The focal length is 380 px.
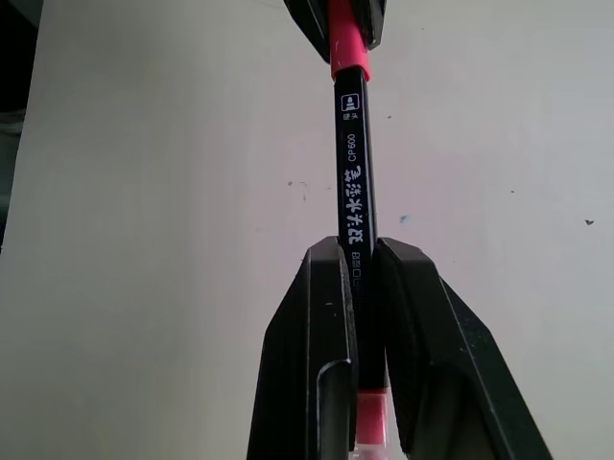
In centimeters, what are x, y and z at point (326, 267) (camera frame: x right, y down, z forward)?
(0.5, 0.8, 7.8)

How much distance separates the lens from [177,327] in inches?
6.27

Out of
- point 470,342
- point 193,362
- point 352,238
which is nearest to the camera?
point 470,342

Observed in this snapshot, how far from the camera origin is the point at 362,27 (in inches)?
4.56

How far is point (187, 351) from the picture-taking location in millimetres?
156

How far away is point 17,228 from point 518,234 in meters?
0.231

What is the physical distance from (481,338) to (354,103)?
0.074m

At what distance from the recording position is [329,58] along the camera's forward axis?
0.402ft

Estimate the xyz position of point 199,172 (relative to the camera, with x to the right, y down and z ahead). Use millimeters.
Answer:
(-50, -28, 185)

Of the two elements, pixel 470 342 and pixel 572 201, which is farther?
pixel 572 201

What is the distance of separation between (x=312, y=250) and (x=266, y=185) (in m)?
0.098

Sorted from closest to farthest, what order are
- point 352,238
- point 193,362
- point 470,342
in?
1. point 470,342
2. point 352,238
3. point 193,362

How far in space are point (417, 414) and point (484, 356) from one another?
0.015 m

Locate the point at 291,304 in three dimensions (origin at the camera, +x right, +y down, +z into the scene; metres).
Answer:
(-0.002, 0.014, 0.071)

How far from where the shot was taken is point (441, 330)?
0.062 metres

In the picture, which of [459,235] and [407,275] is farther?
[459,235]

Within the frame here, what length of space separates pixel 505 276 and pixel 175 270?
0.466ft

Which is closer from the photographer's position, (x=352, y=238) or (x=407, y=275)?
(x=407, y=275)

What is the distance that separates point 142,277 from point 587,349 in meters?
0.186

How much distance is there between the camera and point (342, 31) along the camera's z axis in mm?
114

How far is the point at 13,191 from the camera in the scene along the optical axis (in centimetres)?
18.6

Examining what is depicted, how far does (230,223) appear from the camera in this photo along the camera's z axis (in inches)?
6.90

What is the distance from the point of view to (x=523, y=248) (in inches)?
6.35
